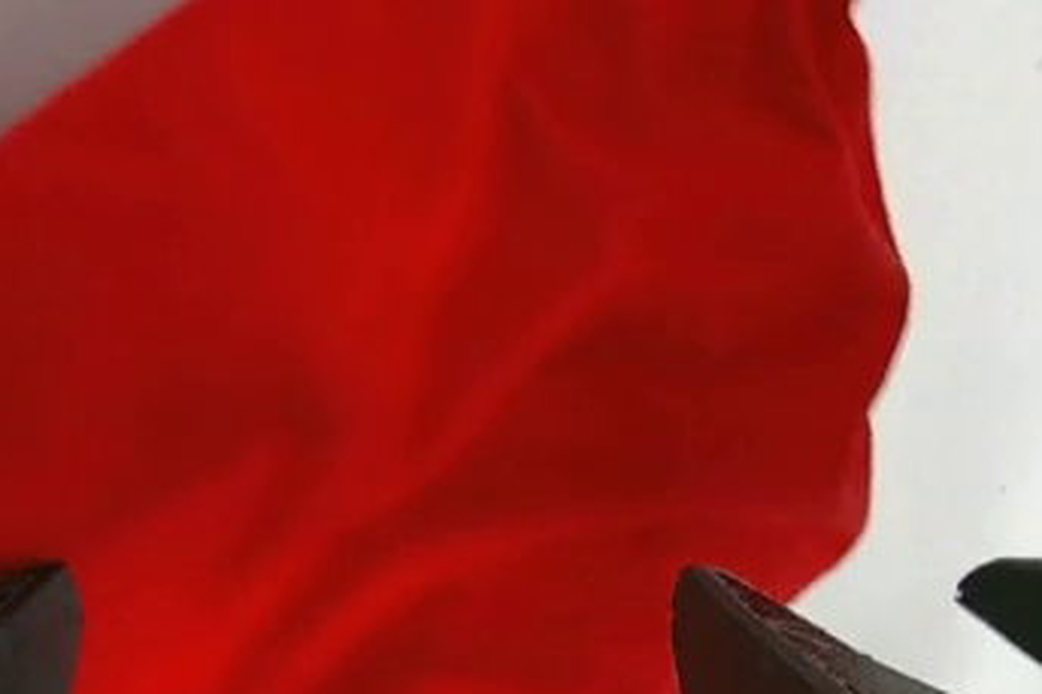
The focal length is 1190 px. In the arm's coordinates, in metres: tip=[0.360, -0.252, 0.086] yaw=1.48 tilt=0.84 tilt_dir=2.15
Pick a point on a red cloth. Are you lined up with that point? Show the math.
Red cloth: at (446, 292)
Going straight down, the gripper lands at: (240, 516)
Offset right in the picture: about 0.041 m
Offset up in the picture: about 0.025 m
Picture right, in the arm's axes = (cos(yaw), sin(yaw)) = (cos(1.48), sin(1.48)) = (0.091, 0.996)
Picture up, in the arm's axes = (-sin(yaw), cos(yaw)) = (-0.996, 0.091)
Move = offset right * picture right + offset up * picture up = 0.041 * (0.091, 0.996) + 0.025 * (-0.996, 0.091) = (-0.021, 0.043) m
Target = tip + move = (0.360, -0.252) + (-0.021, 0.043) = (0.339, -0.209) m
Distance to move = sqrt((-0.021)^2 + 0.043^2) = 0.048 m
Lined up (within 0.02 m)? 0.048 >= 0.02, so no
